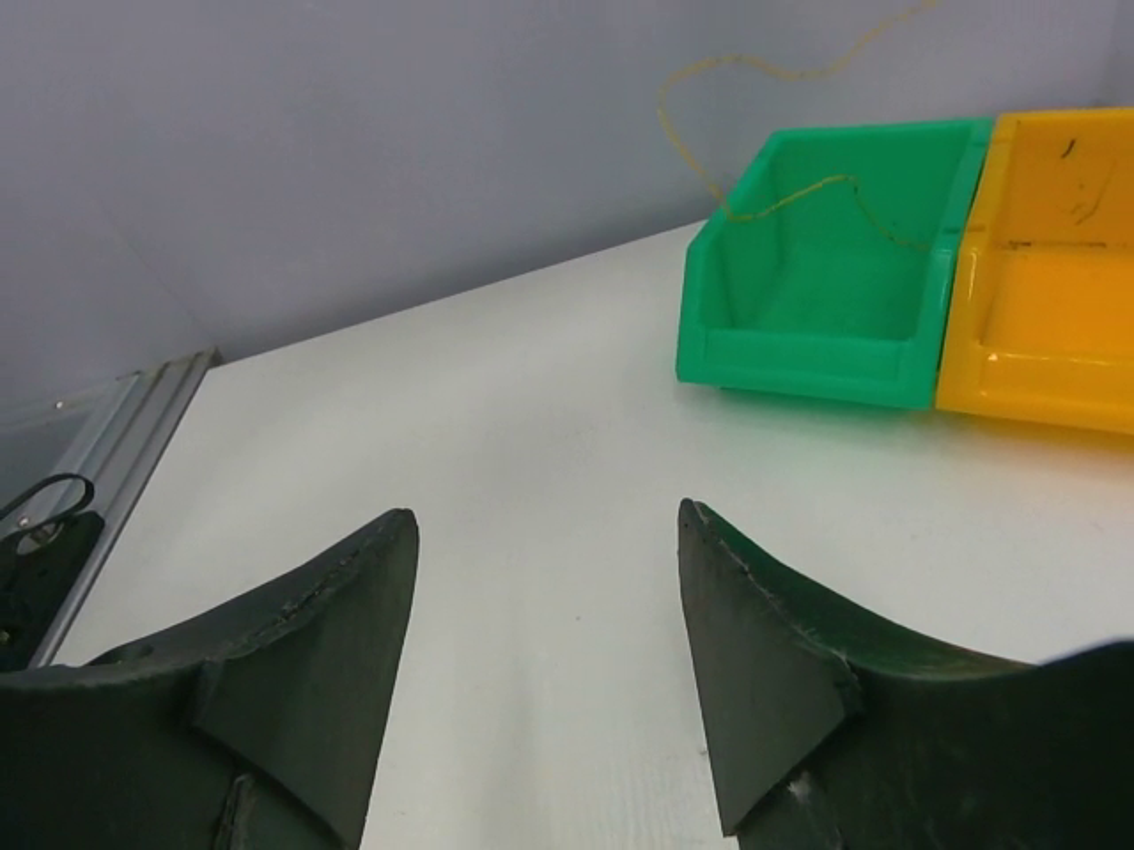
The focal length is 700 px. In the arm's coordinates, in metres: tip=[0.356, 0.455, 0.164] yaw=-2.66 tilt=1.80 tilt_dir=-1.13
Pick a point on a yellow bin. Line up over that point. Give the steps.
Yellow bin: pixel (1040, 314)
Spot straight below the gripper: (648, 816)
Gap right in the image ~ 0.228 m
Gap up in the image ~ 0.215 m
Image right, in the arm's axes = (cos(yaw), sin(yaw)) = (cos(-2.66), sin(-2.66)) = (-0.886, -0.463)
Image up, in the arm's axes = (-sin(yaw), cos(yaw)) = (0.463, -0.886)
Move = gap right * image right + gap up * image up = 0.228 * (-0.886, -0.463) + 0.215 * (0.463, -0.886) = (-0.102, -0.296) m
New position = tip + move = (0.356, 0.455) + (-0.102, -0.296) = (0.254, 0.159) m
Distance to move = sqrt((-0.102)**2 + (-0.296)**2) = 0.313 m
Lined up to begin with (within 0.02 m)? 0.313 >= 0.02, so no
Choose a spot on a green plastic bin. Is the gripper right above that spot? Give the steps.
Green plastic bin: pixel (805, 301)
Spot straight below the gripper: (648, 816)
Gap right in the image ~ 0.124 m
Gap up in the image ~ 0.278 m
Image right, in the arm's axes = (cos(yaw), sin(yaw)) = (cos(-2.66), sin(-2.66)) = (-0.886, -0.463)
Image up, in the arm's axes = (-sin(yaw), cos(yaw)) = (0.463, -0.886)
Move = gap right * image right + gap up * image up = 0.124 * (-0.886, -0.463) + 0.278 * (0.463, -0.886) = (0.019, -0.304) m
New position = tip + move = (0.356, 0.455) + (0.019, -0.304) = (0.375, 0.151) m
Distance to move = sqrt(0.019**2 + (-0.304)**2) = 0.305 m
Lined up (within 0.02 m)? 0.305 >= 0.02, so no
